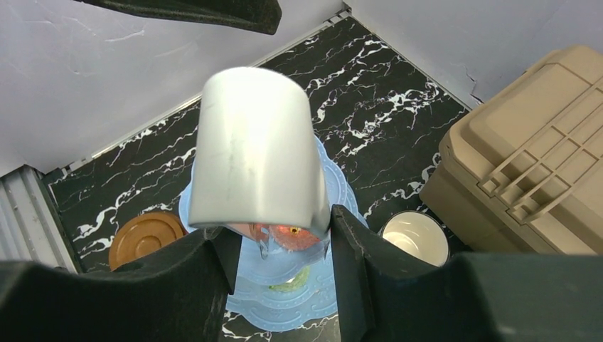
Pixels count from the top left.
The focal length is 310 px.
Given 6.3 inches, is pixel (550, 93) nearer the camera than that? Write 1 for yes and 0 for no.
0
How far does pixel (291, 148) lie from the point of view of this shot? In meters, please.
0.105 meters
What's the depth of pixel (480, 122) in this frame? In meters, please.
0.327 meters
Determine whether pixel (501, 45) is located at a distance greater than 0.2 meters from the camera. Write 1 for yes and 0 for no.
1
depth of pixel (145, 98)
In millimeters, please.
595 millimeters
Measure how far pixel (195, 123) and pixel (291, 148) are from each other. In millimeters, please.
529 millimeters
